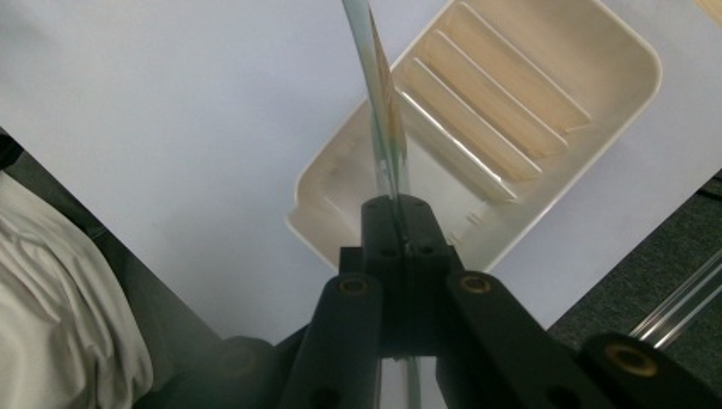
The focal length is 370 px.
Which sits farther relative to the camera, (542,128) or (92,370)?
(92,370)

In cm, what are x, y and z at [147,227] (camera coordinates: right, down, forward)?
(-20.9, 2.3, 36.2)

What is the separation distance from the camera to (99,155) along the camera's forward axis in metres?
0.360

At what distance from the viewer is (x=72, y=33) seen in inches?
13.76

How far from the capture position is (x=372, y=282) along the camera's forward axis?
0.078 meters

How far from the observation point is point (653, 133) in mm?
305

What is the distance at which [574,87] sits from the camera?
29.2 cm

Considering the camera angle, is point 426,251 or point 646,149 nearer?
point 426,251

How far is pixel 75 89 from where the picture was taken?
1.165 ft

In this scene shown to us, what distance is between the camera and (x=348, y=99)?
0.329m

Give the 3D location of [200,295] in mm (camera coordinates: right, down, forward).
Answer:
(-158, 90, 363)

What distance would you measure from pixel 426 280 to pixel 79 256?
1.735 ft

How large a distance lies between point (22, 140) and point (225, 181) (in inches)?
8.49

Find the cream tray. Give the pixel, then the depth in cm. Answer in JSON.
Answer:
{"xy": [530, 111], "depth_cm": 27.5}

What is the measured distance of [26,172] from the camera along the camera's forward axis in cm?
48.5

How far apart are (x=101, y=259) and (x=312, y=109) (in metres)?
0.361

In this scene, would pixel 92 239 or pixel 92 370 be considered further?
pixel 92 239

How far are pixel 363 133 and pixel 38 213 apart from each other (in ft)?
1.458
